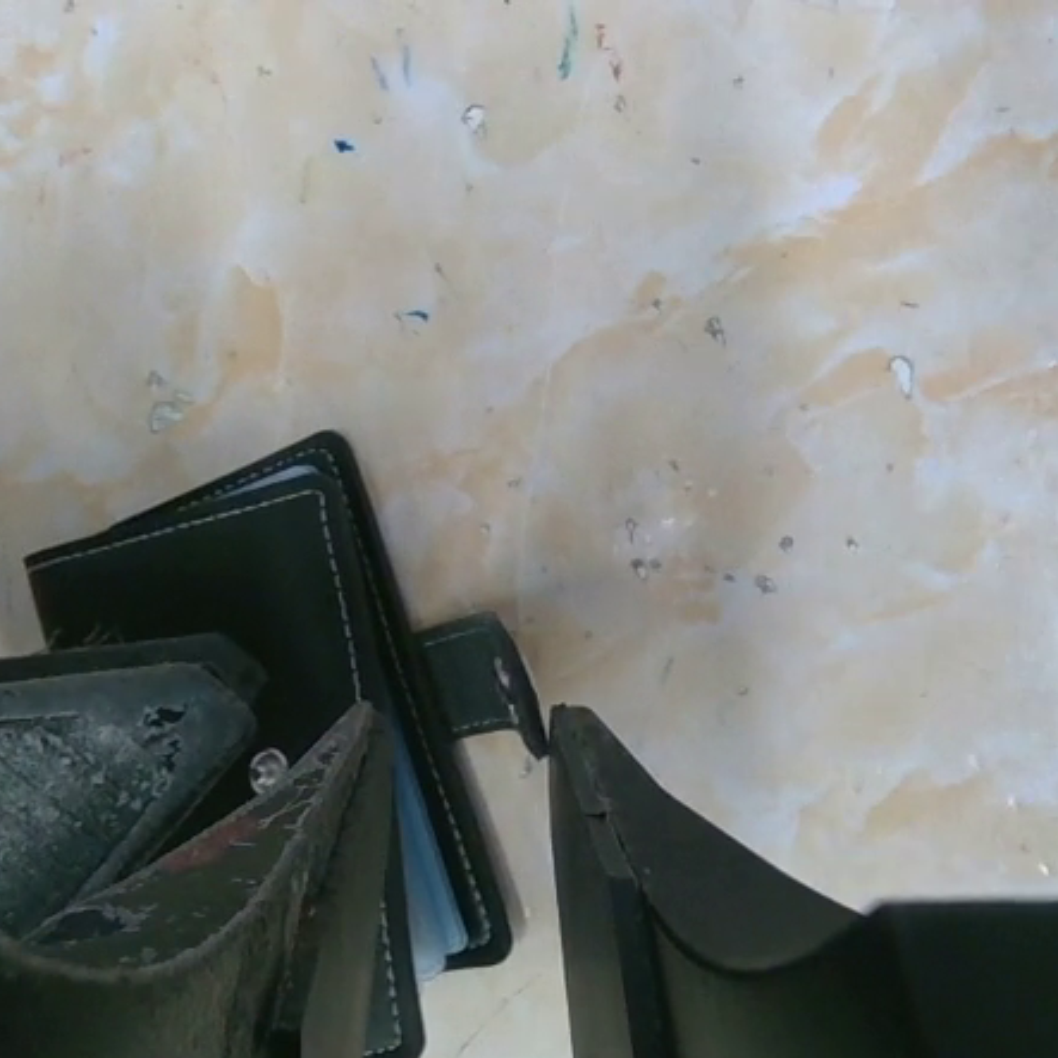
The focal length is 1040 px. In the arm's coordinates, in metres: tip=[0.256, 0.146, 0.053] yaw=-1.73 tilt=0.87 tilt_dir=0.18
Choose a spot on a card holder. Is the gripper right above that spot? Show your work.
Card holder: at (249, 562)
Spot straight below the gripper: (557, 680)
Gap right in the picture ~ -0.055 m
Gap up in the picture ~ 0.021 m
Picture right, in the arm's axes = (cos(yaw), sin(yaw)) = (cos(-1.73), sin(-1.73)) = (-0.159, -0.987)
Picture up, in the arm's axes = (-sin(yaw), cos(yaw)) = (0.987, -0.159)
Move = gap right * picture right + gap up * picture up = -0.055 * (-0.159, -0.987) + 0.021 * (0.987, -0.159) = (0.029, 0.051) m
Goal = tip + move = (0.256, 0.146) + (0.029, 0.051) = (0.285, 0.197) m
Distance to move = sqrt(0.029**2 + 0.051**2) = 0.059 m
Lined up (within 0.02 m)? 0.059 >= 0.02, so no
